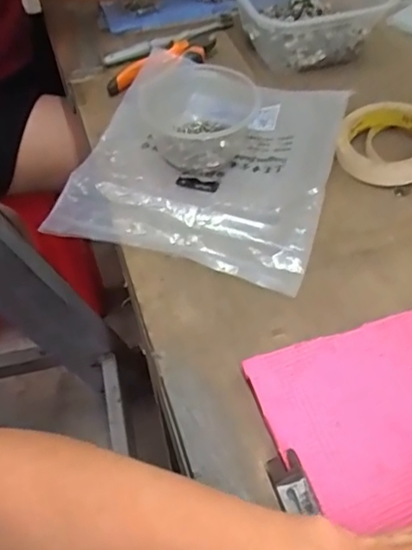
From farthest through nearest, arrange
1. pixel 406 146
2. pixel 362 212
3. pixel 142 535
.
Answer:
pixel 406 146, pixel 362 212, pixel 142 535

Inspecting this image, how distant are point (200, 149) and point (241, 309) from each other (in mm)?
179

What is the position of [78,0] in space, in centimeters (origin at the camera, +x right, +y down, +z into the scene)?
(-16.0, -34.4, 70.6)

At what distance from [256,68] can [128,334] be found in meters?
0.734

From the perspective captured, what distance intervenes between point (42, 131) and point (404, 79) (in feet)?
1.593

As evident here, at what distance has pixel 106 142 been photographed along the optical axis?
1.883 feet

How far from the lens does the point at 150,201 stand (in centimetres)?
53.6

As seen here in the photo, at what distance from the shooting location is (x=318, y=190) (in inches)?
20.60

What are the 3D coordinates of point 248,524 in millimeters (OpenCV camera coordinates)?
(22, 127, 304)

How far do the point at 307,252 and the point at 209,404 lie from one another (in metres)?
0.158

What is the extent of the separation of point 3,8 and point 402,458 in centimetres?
81.4

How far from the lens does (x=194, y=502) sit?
312 millimetres

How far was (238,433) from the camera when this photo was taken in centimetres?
40.2

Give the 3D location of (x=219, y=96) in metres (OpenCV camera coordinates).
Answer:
(0.014, -0.190, 0.606)

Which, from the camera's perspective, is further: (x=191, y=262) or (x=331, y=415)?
(x=191, y=262)

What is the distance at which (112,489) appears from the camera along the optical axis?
313 mm

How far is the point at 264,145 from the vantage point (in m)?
0.582

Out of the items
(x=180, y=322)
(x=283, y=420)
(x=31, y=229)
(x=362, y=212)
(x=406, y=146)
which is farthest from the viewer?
(x=31, y=229)

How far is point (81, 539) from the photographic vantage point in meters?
0.304

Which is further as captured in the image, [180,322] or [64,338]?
[64,338]

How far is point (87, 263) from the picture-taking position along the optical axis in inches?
49.87

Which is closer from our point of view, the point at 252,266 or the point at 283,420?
the point at 283,420

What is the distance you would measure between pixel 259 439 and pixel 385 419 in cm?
8.6
